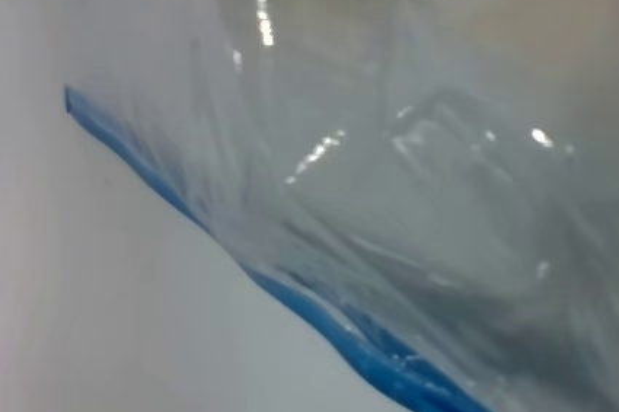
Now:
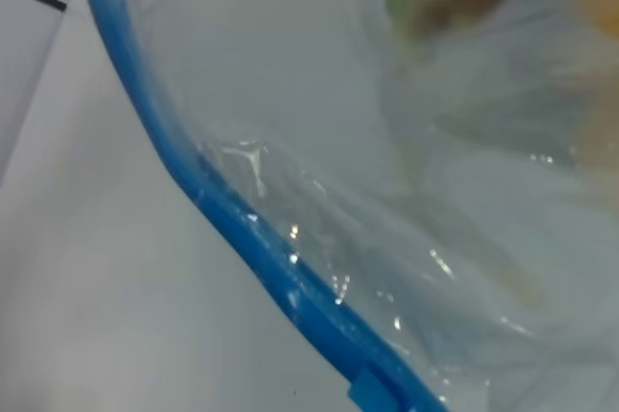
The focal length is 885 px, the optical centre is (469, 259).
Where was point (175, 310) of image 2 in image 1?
[4, 152]
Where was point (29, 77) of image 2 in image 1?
out of view
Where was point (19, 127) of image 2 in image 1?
out of view
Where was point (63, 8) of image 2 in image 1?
out of view
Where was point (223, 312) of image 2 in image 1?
[36, 128]
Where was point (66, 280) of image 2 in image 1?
out of view
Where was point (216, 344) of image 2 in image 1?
[39, 167]
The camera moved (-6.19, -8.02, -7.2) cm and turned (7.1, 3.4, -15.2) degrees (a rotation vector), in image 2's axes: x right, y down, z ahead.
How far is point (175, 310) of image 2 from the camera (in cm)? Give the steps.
Same point in image 1: (4, 152)
Lens distortion: too large to triangulate
Estimated depth ~ 45.7 cm
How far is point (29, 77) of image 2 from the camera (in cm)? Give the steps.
Same point in image 1: out of view, so can't triangulate
Estimated depth ~ 71.0 cm
